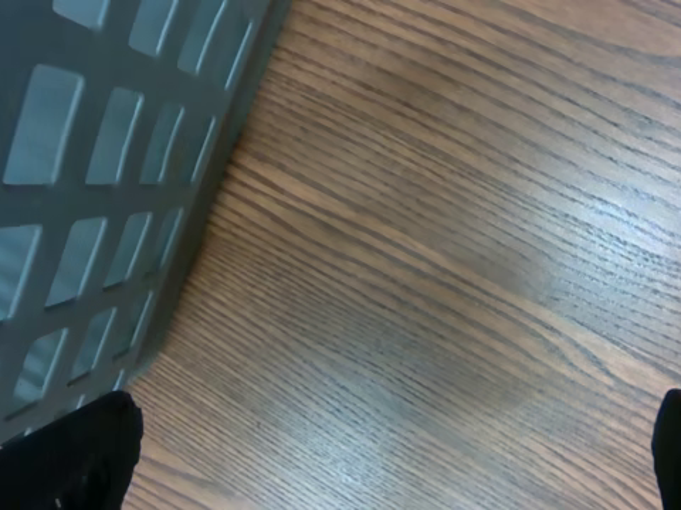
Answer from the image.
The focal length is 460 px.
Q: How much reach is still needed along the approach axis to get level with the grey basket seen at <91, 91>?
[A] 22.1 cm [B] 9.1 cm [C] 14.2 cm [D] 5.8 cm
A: D
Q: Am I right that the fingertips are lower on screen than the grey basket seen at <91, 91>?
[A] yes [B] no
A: A
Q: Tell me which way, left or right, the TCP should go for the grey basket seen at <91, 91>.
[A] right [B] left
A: B
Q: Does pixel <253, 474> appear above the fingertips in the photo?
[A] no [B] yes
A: A
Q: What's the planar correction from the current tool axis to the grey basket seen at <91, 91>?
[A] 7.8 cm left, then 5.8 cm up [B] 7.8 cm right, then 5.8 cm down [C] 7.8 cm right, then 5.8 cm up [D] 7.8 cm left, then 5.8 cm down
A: A
